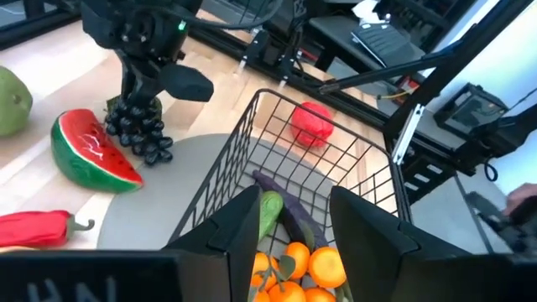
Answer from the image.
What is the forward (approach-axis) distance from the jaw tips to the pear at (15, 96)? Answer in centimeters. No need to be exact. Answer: 22 cm.
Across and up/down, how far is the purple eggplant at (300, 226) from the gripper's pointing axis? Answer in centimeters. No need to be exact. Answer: Right by 3 cm, then down by 16 cm.
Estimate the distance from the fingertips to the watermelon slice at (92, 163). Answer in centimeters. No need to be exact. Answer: 29 cm.
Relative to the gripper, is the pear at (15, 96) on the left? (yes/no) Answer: Yes.
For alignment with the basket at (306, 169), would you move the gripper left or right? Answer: Right.
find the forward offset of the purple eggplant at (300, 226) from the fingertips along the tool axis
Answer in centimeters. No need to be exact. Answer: 22 cm.
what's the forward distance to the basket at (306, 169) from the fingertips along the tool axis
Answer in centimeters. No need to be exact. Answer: 37 cm.
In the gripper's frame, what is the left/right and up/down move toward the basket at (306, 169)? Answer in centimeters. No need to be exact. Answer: Right by 5 cm, then down by 14 cm.
